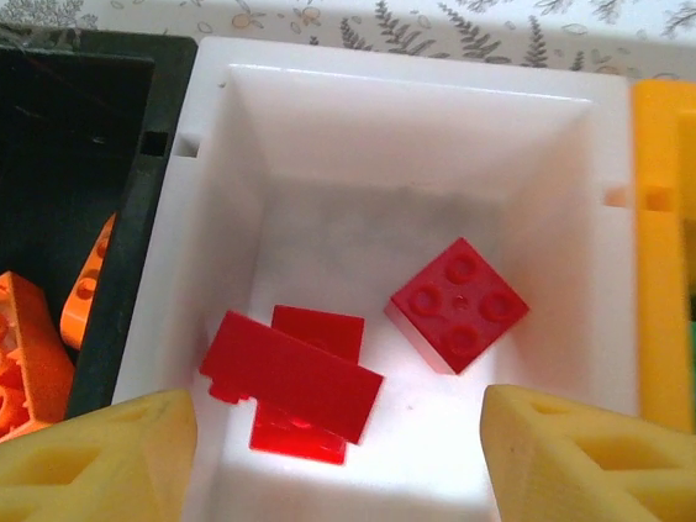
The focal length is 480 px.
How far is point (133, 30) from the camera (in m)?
0.234
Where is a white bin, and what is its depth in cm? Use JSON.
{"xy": [402, 68], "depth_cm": 13.2}
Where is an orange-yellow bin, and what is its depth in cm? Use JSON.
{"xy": [663, 178], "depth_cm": 11.9}
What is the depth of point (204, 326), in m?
0.139
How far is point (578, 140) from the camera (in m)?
0.133
